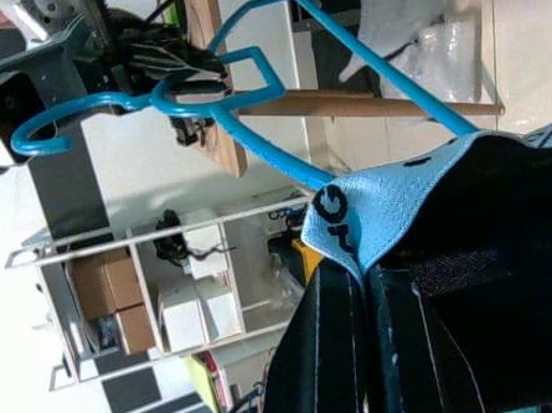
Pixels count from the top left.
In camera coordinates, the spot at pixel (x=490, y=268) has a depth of 4.4 inches.
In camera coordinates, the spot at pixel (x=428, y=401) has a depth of 2.6 inches.
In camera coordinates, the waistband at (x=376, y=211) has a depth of 4.0 inches.
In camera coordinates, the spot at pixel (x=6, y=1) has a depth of 13.1 inches.
